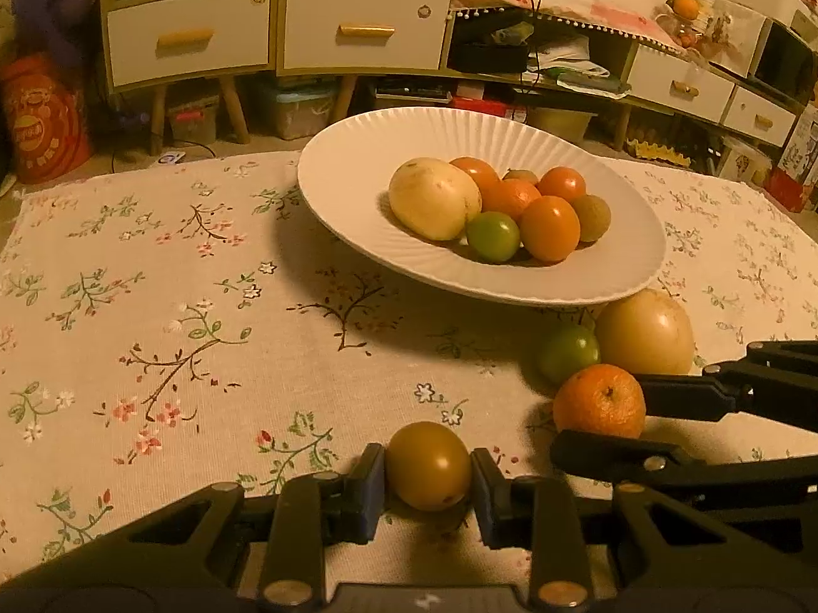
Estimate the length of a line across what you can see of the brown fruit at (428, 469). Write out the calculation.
Real span ≈ 3.0 cm
Endpoints: (428, 421), (428, 512)
Apparent span = 512 − 421 = 91 px
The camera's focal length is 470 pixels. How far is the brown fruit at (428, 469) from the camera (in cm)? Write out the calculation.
Depth = focal length × real span / apparent span = 470 × 3.0 / 91 = 15.5 cm
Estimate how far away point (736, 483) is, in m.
0.101
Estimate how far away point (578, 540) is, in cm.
7.5
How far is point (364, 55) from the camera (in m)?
0.874
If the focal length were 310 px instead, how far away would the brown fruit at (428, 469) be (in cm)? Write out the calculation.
Depth = focal length × real span / apparent span = 310 × 3.0 / 91 = 10.2 cm
